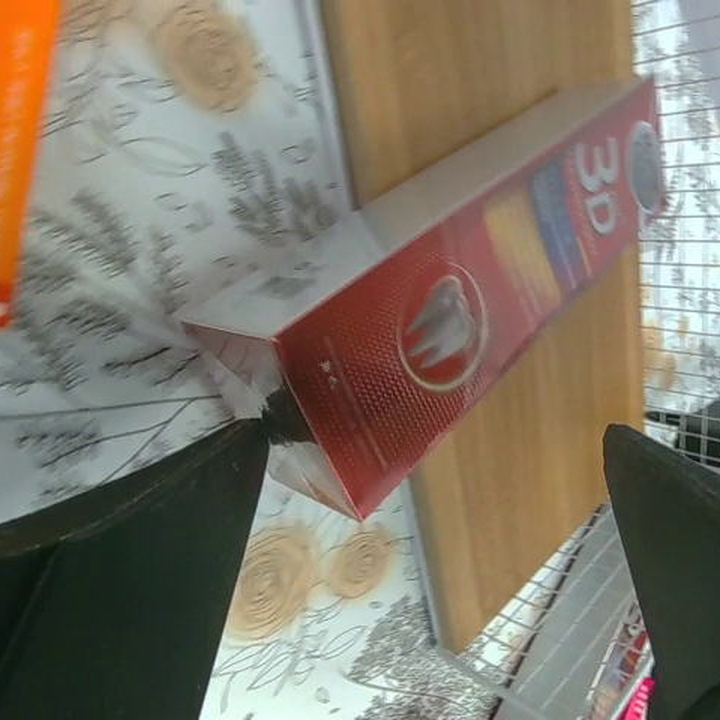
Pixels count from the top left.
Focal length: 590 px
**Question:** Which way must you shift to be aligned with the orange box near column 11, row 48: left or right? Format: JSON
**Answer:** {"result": "left"}

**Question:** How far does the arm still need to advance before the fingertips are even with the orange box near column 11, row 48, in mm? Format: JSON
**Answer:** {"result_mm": 22}

